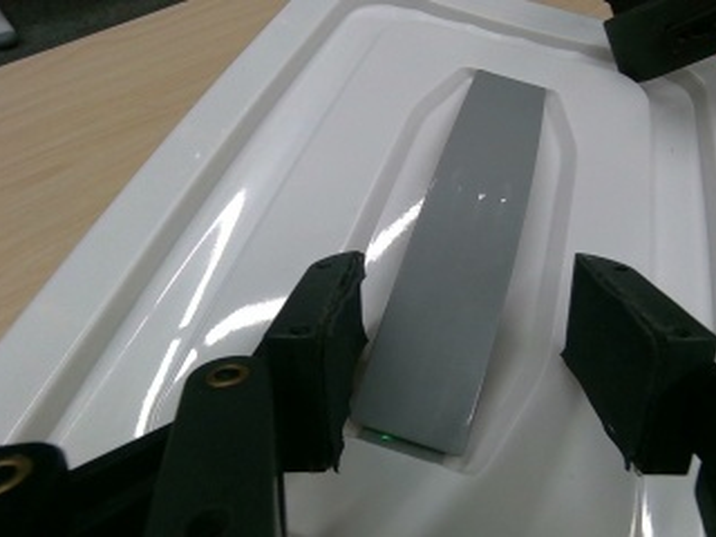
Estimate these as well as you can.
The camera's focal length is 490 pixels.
- object width the grey handle strip located at (419, 390): 2.6 centimeters
- estimated depth of the grey handle strip located at (419, 390): 9.6 centimeters
- dist the grey handle strip located at (419, 390) to the glossy white plastic lid located at (280, 182): 7.1 centimeters
